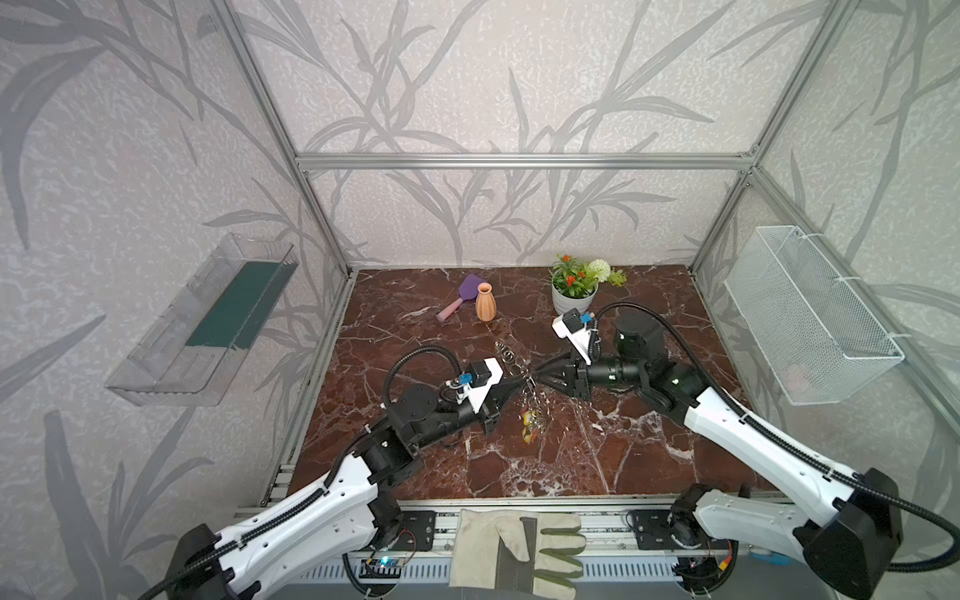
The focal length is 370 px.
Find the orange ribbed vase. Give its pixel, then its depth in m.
(486, 307), 1.034 m
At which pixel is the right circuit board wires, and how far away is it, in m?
(700, 574), 0.722 m
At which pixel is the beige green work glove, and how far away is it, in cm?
(494, 553), 72.4 cm
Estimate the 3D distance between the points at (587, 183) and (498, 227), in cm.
29.5
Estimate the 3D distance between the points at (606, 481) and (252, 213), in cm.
99.5
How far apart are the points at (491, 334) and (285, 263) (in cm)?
54.6
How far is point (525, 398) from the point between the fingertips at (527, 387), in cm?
2.8
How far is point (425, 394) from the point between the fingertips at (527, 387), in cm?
19.2
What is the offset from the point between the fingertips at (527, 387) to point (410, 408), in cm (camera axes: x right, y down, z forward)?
-17.3, 0.0, -12.7
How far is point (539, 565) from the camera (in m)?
0.707
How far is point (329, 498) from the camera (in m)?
0.488
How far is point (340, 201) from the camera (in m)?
1.069
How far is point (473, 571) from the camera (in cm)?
70.7
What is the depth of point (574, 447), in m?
0.862
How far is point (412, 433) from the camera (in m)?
0.535
